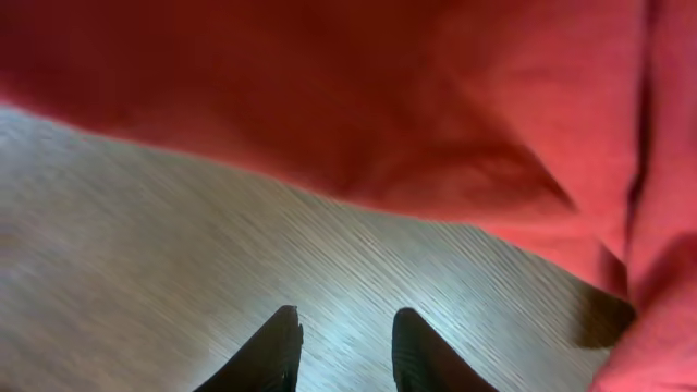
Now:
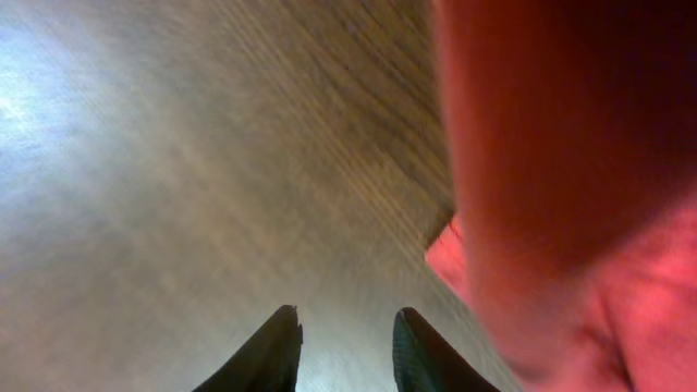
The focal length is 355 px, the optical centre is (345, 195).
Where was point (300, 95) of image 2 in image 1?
out of view
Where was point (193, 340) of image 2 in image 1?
[99, 145]
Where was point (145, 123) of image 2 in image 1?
out of view
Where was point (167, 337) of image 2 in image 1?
[76, 145]
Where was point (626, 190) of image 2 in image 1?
out of view
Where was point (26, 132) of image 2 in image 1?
out of view
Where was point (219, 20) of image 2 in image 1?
out of view
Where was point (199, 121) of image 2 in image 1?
out of view
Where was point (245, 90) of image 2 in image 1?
out of view
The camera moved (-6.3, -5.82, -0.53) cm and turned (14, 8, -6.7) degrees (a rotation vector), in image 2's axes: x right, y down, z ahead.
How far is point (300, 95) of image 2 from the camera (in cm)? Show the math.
Match in image 1: out of view, so can't triangulate
Depth ≈ 13.0 cm
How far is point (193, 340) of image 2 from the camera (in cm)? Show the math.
Match in image 1: (99, 145)
Lens distortion: small
Without the rotation = (99, 145) rotated by (-14, -8, 6.7) degrees = (25, 197)
Disparity in x = 25 - 193 = -168 px
Pixels from centre = 25 - 345 = -320 px
Depth = (focal length · move right - pixels from centre · move ahead) / disparity = (355 · (-6.3) - (-320) · (-0.53)) / (-168) = (-2236.5 - 169.6) / (-168) = -2406.1 / (-168) = 14.3 cm
